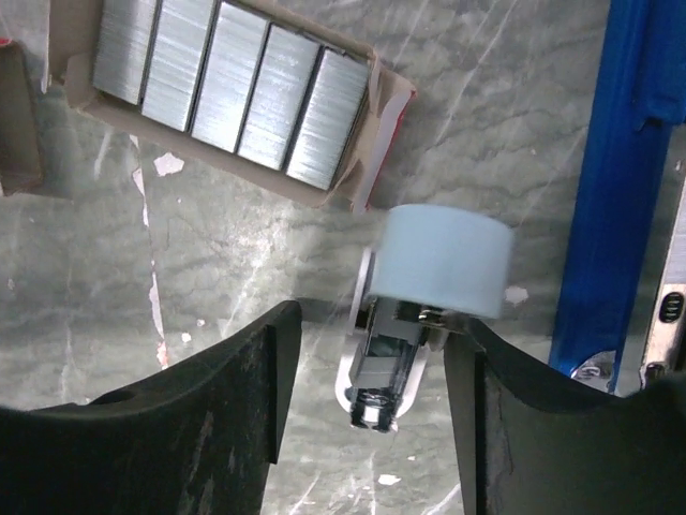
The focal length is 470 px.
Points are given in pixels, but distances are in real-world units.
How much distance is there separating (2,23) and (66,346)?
10.3 cm

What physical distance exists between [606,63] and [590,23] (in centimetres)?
1.1

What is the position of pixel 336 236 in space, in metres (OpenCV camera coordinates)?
(-0.002, -0.006, 0.143)

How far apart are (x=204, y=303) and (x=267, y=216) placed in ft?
0.129

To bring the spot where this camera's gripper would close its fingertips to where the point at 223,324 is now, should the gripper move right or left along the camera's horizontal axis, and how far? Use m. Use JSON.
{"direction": "left", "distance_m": 0.049}

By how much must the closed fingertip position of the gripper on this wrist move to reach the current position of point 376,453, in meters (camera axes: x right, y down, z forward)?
(0.004, 0.058, 0.031)

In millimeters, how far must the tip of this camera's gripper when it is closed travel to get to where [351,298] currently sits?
8

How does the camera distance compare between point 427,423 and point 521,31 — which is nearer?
point 521,31

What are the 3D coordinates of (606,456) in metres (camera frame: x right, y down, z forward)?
(0.025, 0.019, 0.043)

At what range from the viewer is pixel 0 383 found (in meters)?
0.185

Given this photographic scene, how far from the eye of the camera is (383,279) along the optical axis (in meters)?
0.110

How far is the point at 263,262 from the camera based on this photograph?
0.493 feet

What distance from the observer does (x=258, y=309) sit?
15.8 centimetres

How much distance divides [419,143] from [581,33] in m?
0.049

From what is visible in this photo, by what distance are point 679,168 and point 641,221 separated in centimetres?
2.1

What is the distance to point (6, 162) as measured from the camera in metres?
0.133

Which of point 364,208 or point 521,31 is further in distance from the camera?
point 364,208

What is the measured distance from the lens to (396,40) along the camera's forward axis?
0.118m

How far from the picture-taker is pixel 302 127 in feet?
0.406

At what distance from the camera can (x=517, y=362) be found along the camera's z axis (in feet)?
0.294

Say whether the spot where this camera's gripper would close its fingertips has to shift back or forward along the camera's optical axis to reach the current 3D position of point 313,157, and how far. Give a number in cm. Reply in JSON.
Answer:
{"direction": "back", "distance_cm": 2.2}

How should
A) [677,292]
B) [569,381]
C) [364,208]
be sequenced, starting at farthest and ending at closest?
[364,208]
[677,292]
[569,381]

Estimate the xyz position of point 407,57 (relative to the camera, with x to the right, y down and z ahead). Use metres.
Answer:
(0.017, -0.052, 0.119)

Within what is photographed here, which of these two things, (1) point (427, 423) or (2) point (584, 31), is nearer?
(2) point (584, 31)

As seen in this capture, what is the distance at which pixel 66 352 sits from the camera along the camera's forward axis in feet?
0.575

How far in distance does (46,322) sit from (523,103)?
0.171 metres

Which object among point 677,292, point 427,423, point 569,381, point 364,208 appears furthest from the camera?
point 427,423
